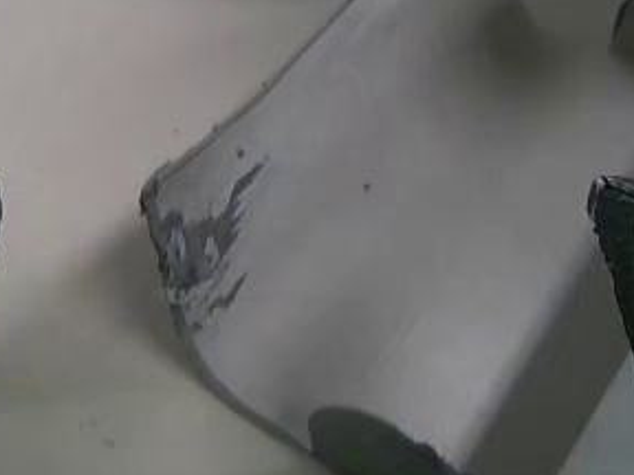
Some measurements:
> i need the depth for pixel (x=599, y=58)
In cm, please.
23.3
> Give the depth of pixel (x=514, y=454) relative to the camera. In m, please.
0.159
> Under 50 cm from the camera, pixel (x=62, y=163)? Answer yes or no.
Yes.
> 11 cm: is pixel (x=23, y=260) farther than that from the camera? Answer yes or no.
Yes.
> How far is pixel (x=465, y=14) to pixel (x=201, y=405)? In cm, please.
12.4
